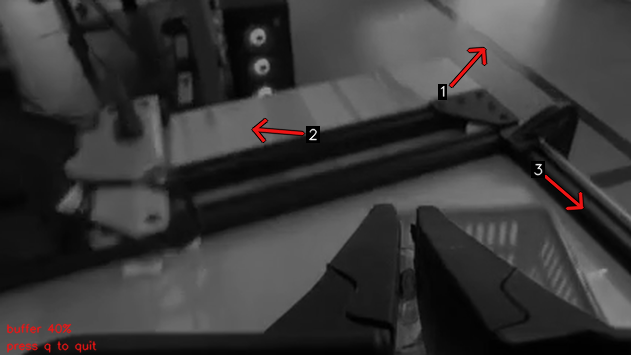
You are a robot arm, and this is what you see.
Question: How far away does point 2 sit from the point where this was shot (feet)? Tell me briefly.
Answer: Its depth is about 1.5 ft.

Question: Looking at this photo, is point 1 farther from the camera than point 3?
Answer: Yes

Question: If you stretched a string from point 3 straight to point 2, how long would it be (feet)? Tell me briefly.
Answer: About 0.9 ft, straight-line.

